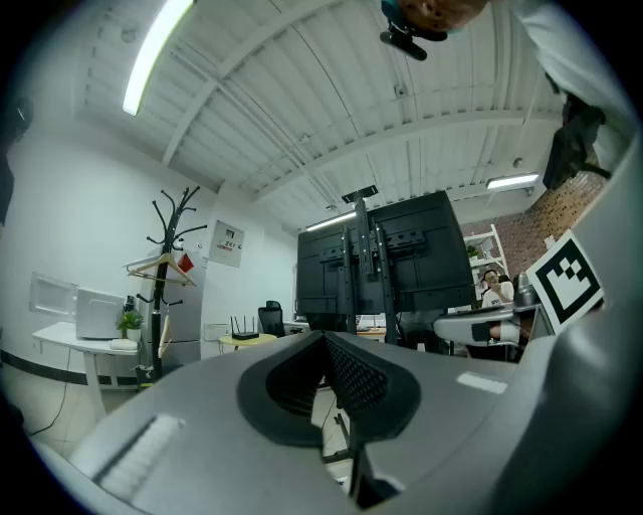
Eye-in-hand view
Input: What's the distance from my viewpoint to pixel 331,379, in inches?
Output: 3.6 inches, roughly.
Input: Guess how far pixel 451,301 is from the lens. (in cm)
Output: Its depth is about 59.2 centimetres.
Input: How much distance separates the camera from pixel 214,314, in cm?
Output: Its depth is about 158.9 centimetres.
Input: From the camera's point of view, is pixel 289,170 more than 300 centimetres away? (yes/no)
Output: No.
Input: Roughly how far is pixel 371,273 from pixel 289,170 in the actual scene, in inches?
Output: Roughly 77.5 inches in a straight line.
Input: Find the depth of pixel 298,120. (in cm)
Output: Somewhere near 132.8 centimetres.
